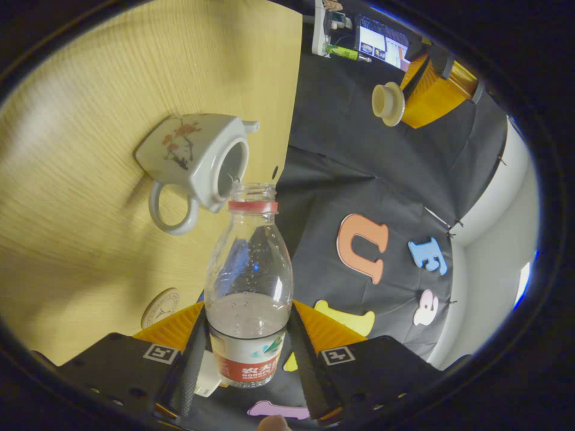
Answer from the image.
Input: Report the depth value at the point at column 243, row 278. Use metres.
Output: 0.098 metres
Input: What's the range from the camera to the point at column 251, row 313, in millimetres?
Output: 96 millimetres
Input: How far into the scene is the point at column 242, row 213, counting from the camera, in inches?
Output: 4.1 inches
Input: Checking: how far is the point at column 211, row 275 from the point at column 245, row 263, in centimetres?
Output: 2.3 centimetres
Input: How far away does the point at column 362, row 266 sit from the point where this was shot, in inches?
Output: 28.3 inches
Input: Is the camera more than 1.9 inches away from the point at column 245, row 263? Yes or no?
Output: yes
